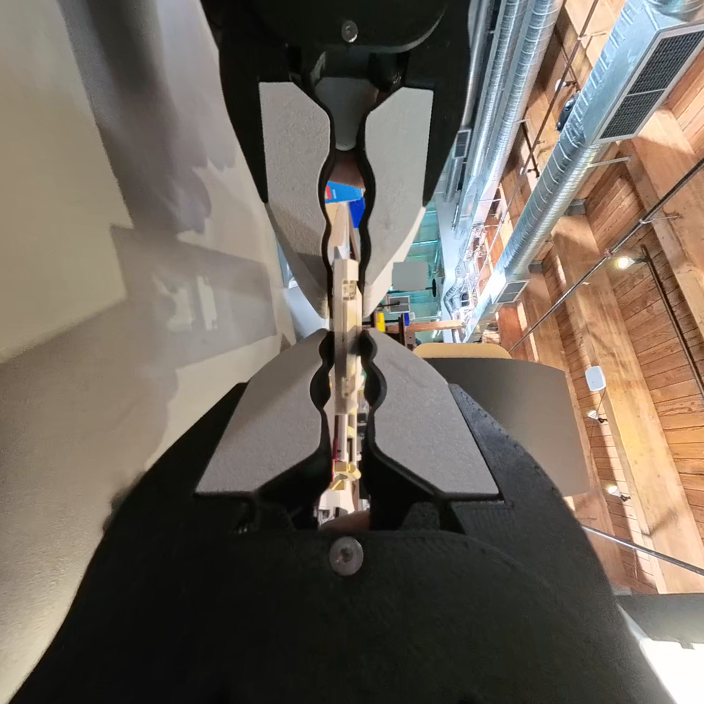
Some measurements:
How far back from point x=297, y=628 is point x=634, y=189 along the optical axis? Tell me briefly.
282.7 cm.
Please compute the straight-line distance between point x=654, y=642 and point x=634, y=189. Tell me briefly.
Estimated: 385.8 cm.
quick q: point x=71, y=493 under 20 cm from the cam?
yes
